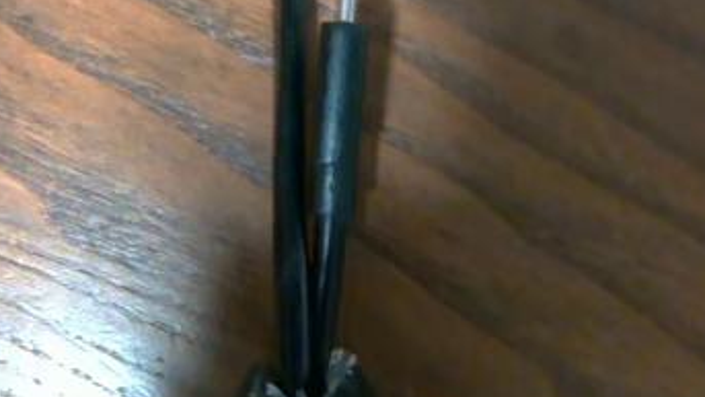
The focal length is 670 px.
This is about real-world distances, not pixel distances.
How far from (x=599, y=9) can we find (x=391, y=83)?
0.109 feet

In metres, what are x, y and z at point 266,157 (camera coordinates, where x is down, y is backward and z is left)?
(-0.006, -0.099, 0.013)

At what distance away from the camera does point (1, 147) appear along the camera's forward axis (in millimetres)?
96

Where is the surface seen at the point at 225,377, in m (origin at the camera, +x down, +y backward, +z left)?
(0.027, -0.098, 0.019)

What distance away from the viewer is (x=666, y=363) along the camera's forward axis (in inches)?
4.04

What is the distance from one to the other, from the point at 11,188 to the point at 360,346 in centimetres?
5.8

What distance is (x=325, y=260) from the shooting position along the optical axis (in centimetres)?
9.7

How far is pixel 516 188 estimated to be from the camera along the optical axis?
102mm

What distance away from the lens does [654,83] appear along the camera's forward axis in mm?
104

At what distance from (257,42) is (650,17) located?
0.06 m

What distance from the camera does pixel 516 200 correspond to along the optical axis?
102 millimetres

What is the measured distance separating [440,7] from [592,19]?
2.3cm

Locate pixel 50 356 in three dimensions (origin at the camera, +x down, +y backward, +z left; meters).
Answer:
(0.024, -0.096, 0.045)

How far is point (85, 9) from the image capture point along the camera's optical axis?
3.84 inches

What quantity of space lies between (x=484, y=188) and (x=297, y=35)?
0.04m

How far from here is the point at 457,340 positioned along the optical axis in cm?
10.0

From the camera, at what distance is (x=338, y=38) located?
0.315 ft

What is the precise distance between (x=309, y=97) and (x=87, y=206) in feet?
0.12
